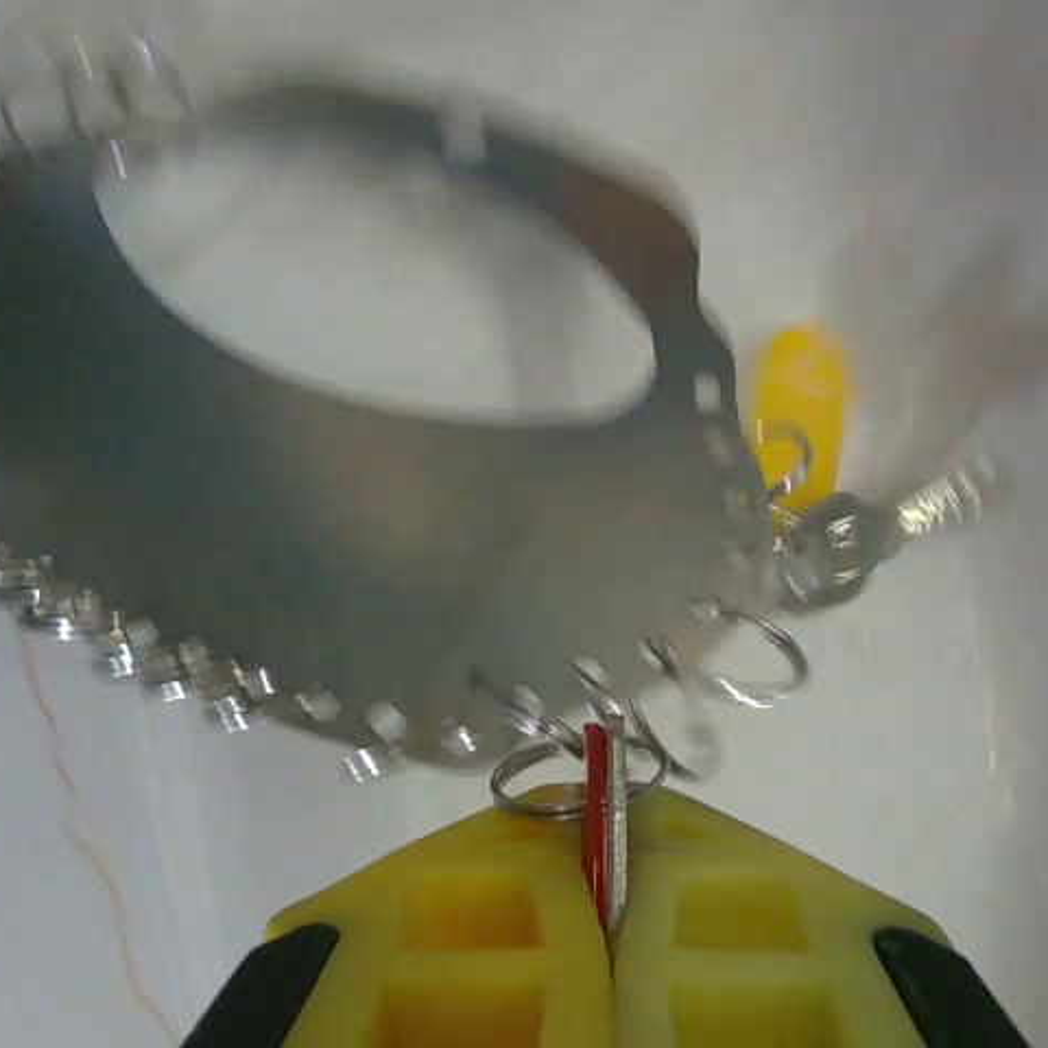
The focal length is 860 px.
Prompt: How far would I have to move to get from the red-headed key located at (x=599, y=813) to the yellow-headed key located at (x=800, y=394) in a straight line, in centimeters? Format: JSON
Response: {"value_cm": 12.4}

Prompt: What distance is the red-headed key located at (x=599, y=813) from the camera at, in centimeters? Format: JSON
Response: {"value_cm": 7.5}

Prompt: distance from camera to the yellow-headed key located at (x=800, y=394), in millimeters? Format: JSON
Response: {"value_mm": 179}

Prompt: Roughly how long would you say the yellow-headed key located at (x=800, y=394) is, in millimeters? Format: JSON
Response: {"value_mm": 40}

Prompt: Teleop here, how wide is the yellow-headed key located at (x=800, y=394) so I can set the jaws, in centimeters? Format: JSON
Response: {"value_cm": 2.0}

